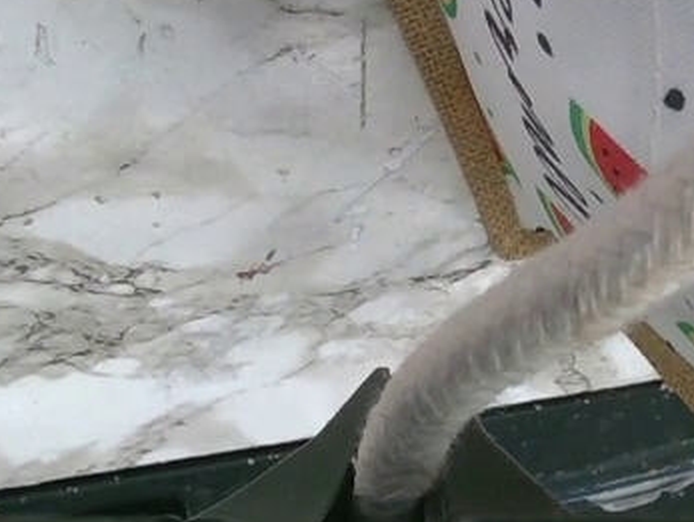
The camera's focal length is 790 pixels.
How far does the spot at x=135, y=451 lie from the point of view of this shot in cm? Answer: 27.4 cm
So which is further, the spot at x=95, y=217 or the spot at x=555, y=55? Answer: The spot at x=95, y=217
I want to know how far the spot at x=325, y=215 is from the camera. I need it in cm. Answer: 24.9 cm
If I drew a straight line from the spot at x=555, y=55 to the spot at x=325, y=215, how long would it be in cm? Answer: 12.4 cm
